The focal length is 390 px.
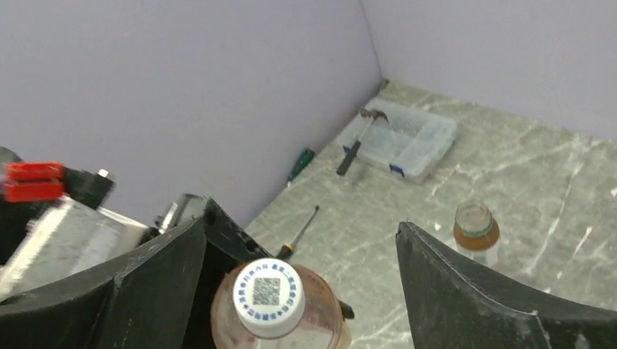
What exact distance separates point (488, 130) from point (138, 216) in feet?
2.14

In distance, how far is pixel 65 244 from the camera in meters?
0.14

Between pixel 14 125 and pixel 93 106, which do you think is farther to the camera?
pixel 93 106

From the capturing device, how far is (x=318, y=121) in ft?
2.87

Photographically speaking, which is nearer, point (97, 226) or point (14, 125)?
point (97, 226)

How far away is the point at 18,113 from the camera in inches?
20.79

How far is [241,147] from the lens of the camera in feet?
2.53

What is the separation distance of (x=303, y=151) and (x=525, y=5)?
1.619 feet

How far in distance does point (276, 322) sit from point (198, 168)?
0.61 m

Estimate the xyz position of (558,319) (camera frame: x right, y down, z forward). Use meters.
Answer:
(0.033, 0.019, 0.050)

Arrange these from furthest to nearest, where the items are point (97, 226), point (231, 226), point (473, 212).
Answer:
point (473, 212) → point (231, 226) → point (97, 226)

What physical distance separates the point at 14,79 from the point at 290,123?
467mm

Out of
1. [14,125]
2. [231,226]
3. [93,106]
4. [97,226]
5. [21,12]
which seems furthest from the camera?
[93,106]

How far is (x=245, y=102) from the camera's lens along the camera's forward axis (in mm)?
741

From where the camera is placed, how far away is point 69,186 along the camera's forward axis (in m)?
0.15

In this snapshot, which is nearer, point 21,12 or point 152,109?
point 21,12

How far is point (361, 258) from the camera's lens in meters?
0.66

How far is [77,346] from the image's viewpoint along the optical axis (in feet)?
0.23

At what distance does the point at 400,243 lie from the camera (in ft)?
0.45

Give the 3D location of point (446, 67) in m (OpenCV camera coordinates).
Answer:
(0.273, -0.211, 0.769)

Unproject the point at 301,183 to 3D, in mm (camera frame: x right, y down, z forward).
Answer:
(-14, 20, 826)

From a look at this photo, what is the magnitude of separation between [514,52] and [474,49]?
0.07 meters

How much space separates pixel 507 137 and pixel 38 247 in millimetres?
716
